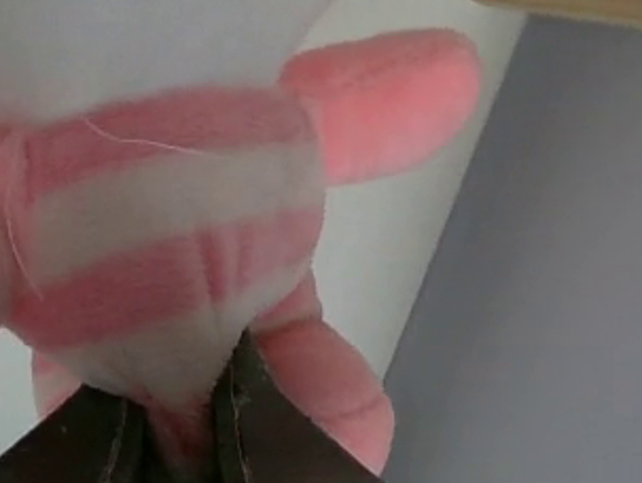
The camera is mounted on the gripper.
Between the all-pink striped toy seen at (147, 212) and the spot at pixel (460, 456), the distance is 0.514 m.
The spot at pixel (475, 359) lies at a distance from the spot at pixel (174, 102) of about 0.500 m.
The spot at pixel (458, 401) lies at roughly 0.587 m from the camera.
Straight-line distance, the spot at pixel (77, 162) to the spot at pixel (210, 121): 0.018 m.
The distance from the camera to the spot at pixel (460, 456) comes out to 0.580 m.
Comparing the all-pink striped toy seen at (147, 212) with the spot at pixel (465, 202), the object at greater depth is the spot at pixel (465, 202).
